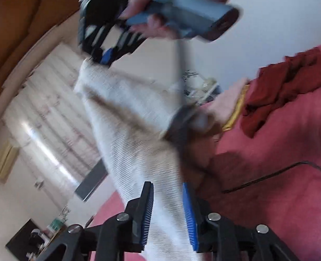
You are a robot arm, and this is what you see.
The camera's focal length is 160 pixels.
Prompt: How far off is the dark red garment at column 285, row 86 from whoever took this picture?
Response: 37.5 cm.

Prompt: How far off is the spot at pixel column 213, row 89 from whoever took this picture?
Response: 202.2 cm.

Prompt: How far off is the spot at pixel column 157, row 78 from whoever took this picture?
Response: 223.7 cm.

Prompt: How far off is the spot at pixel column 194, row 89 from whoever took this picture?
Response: 214.8 cm.

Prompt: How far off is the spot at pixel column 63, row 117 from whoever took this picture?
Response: 214.8 cm.

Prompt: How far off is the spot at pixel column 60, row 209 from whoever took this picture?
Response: 215.2 cm.

